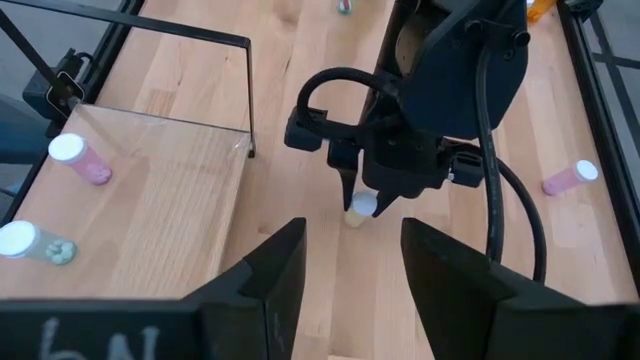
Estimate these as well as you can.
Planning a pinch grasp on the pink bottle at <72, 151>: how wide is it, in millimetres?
26 millimetres
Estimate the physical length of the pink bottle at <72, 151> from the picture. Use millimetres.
63 millimetres
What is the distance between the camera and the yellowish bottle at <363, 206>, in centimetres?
33.7 centimetres
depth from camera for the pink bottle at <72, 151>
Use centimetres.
27.3 centimetres
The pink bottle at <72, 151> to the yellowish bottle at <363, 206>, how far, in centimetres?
26.8 centimetres
